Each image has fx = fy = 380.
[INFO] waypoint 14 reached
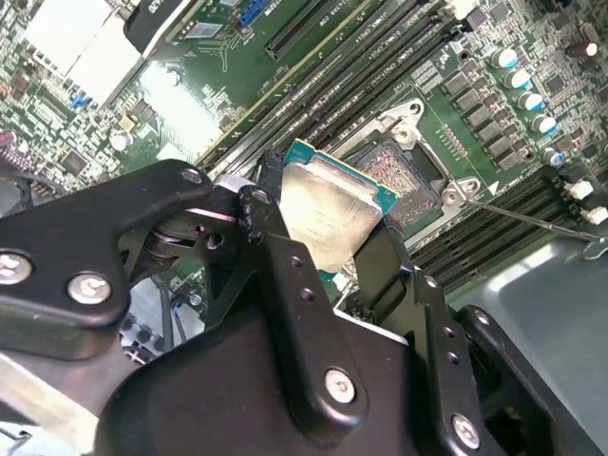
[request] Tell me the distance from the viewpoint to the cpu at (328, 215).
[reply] 144 millimeters
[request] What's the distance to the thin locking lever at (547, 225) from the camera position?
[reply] 215 millimeters
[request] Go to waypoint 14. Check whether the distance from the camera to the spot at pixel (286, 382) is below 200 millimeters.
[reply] Yes
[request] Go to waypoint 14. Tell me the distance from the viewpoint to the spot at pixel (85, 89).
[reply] 187 millimeters
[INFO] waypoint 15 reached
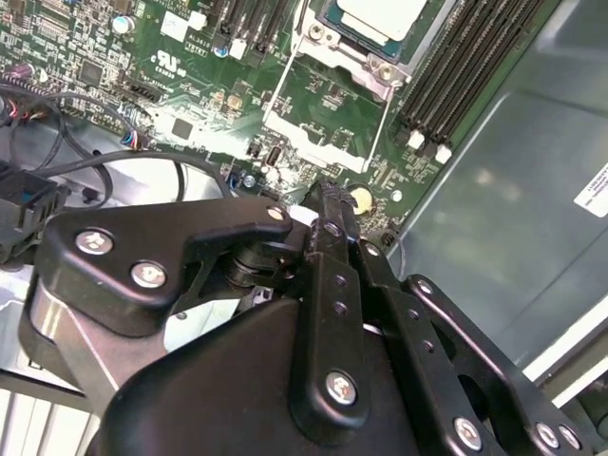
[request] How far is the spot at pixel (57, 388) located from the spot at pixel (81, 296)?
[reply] 211 millimeters
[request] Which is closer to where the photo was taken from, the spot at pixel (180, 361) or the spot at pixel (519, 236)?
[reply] The spot at pixel (180, 361)
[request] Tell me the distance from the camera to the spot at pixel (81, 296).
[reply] 65 millimeters
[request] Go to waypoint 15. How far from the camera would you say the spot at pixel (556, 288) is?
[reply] 142 millimeters
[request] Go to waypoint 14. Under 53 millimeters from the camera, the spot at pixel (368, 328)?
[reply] No
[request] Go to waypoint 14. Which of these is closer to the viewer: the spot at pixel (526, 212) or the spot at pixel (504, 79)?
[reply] The spot at pixel (504, 79)
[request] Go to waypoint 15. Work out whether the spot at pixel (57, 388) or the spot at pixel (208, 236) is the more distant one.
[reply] The spot at pixel (57, 388)
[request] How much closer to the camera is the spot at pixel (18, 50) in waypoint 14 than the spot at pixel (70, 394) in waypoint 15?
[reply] 38 millimeters
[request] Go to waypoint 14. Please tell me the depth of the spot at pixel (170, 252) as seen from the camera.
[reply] 98 millimeters
